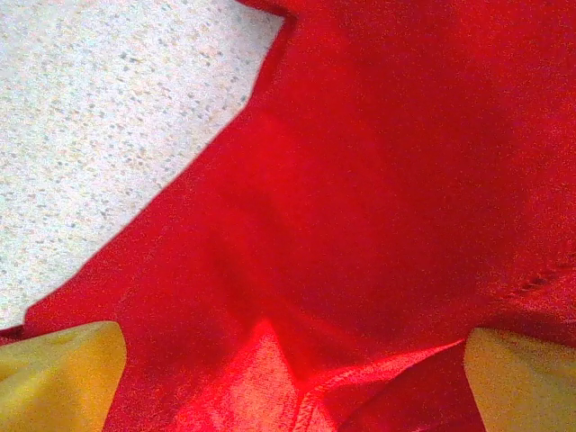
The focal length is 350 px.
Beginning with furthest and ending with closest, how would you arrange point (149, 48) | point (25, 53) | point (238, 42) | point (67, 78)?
point (25, 53) > point (67, 78) > point (149, 48) > point (238, 42)

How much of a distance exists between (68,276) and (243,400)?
0.160 m

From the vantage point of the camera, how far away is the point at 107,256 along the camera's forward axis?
18.8 centimetres

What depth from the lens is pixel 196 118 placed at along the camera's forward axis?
0.187m

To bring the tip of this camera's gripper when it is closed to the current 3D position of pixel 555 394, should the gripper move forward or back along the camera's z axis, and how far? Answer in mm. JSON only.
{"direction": "back", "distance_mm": 31}

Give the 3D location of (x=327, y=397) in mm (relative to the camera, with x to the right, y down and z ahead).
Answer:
(14, 64, 123)

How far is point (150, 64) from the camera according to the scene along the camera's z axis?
204mm

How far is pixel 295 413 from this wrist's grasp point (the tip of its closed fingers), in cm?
4.6

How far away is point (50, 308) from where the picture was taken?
196 millimetres

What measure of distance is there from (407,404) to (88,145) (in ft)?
0.732

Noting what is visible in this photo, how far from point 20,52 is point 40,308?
19.3 centimetres

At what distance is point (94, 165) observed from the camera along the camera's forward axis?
216 mm

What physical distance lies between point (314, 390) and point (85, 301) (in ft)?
0.446

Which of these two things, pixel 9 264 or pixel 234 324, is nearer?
pixel 234 324

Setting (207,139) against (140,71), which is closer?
(207,139)

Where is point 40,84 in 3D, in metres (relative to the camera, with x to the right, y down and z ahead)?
(-0.176, -0.093, 0.246)

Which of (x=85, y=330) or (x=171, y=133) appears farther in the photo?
(x=171, y=133)

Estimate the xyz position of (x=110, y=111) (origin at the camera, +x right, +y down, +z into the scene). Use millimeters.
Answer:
(-110, -64, 214)

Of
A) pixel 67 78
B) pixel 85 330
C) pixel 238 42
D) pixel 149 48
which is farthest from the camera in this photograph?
pixel 67 78

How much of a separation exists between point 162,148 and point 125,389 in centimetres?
12.4

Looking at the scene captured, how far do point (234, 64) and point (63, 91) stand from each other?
136mm

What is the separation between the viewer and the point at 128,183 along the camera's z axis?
0.203 metres

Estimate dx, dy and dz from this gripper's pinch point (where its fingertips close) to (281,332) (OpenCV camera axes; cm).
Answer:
(-0.4, 0.6, 2.6)

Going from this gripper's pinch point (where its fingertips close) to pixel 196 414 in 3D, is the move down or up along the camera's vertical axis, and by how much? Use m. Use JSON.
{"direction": "down", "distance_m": 0.031}

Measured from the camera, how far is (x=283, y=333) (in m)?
0.119

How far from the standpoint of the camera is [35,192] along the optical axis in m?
0.238

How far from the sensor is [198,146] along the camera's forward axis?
18.5cm
